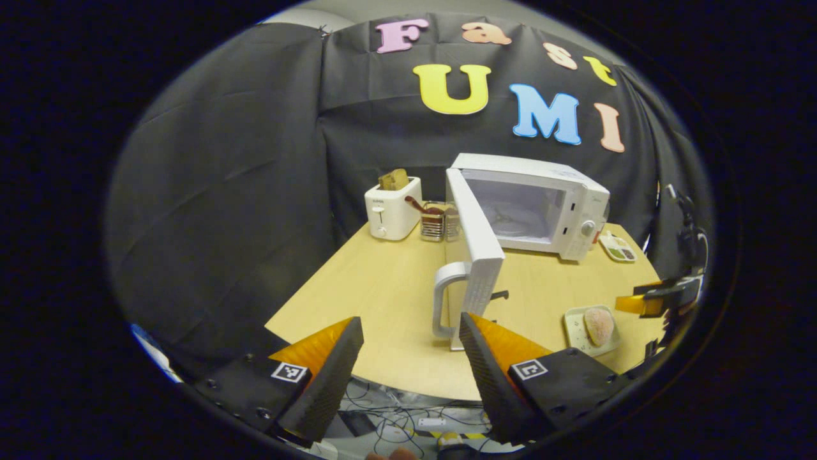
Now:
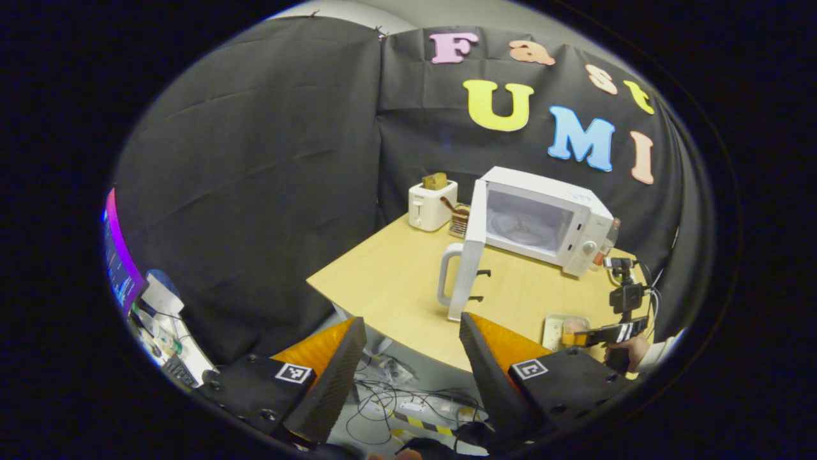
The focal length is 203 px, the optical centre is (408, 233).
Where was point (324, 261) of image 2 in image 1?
[286, 294]
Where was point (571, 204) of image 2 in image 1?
[561, 182]
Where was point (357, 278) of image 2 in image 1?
[324, 316]
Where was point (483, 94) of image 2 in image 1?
[436, 78]
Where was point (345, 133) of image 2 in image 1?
[284, 140]
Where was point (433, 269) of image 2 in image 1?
[414, 286]
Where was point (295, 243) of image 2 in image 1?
[249, 276]
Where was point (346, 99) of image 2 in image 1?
[283, 101]
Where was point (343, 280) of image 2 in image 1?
[308, 320]
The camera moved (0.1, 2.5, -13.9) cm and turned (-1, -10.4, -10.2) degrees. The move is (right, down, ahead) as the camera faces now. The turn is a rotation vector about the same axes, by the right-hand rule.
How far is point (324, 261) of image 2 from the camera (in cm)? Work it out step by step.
Match in image 1: (286, 294)
Lens distortion: too large to triangulate
Depth by eye ≈ 103.6 cm
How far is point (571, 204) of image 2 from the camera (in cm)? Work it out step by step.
Match in image 1: (561, 182)
Lens distortion: too large to triangulate
Depth by eye ≈ 44.7 cm
